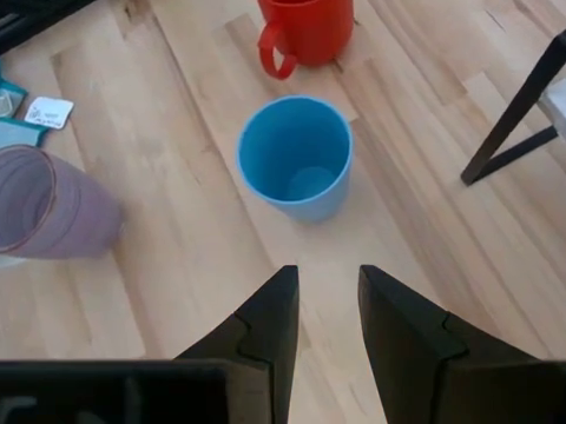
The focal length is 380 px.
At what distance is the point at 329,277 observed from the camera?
13.03 inches

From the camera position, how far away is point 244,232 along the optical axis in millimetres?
358

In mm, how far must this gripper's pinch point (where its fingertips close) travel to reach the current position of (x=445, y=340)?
46

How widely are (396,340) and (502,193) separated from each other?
0.295m

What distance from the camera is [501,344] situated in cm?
6.3

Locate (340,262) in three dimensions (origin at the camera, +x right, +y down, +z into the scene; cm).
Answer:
(5.0, 4.4, 33.2)

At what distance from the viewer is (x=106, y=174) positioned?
406 mm

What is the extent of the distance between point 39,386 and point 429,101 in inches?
14.75

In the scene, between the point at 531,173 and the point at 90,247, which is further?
the point at 90,247

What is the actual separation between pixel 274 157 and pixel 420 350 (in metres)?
0.256

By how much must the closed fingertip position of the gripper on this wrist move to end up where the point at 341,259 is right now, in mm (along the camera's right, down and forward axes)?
(36, 22, 224)

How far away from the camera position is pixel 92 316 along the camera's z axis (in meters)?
0.368

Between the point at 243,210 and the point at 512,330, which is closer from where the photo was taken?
the point at 512,330

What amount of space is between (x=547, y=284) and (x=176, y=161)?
0.349 m

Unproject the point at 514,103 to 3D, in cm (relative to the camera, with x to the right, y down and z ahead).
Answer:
(12.8, -6.0, 20.6)

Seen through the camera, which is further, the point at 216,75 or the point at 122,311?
the point at 216,75

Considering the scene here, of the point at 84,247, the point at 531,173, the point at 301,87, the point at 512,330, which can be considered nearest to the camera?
the point at 512,330

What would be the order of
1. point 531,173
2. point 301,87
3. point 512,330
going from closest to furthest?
point 512,330 < point 531,173 < point 301,87

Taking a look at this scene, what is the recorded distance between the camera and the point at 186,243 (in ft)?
1.206

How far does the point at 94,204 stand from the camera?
1.106 feet

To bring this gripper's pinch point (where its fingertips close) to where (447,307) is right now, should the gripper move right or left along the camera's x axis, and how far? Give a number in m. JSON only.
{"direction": "right", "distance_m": 0.119}

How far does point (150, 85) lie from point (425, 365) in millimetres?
430

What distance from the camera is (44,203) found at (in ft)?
1.166

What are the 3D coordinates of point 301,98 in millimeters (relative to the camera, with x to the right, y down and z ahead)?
(13, -78, 264)

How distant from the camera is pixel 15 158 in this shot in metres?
0.314

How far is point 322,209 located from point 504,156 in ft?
0.572

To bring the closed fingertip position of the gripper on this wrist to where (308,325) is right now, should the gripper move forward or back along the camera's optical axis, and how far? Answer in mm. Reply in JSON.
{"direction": "forward", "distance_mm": 216}
